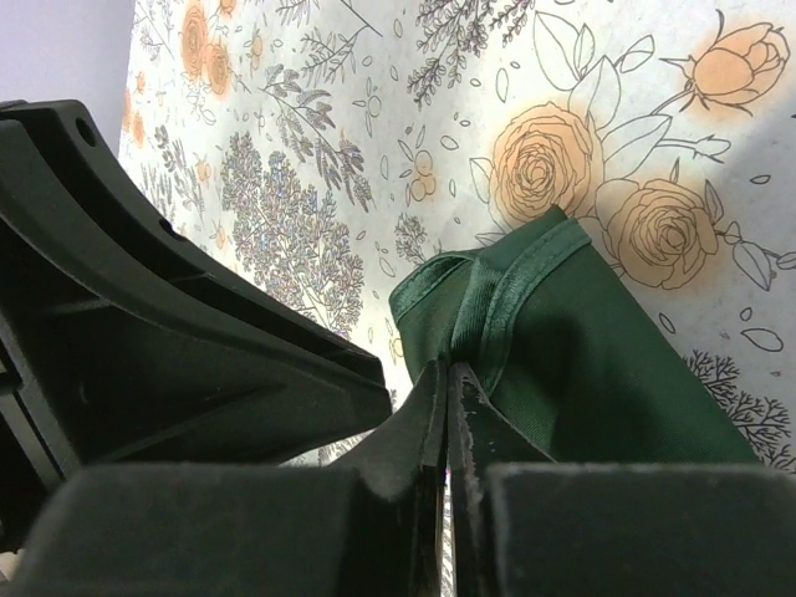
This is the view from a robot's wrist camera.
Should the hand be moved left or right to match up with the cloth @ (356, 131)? Left
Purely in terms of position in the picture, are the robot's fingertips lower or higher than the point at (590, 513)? Higher
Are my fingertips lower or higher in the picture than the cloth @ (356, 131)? Lower
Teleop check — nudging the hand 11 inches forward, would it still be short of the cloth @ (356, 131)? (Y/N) N
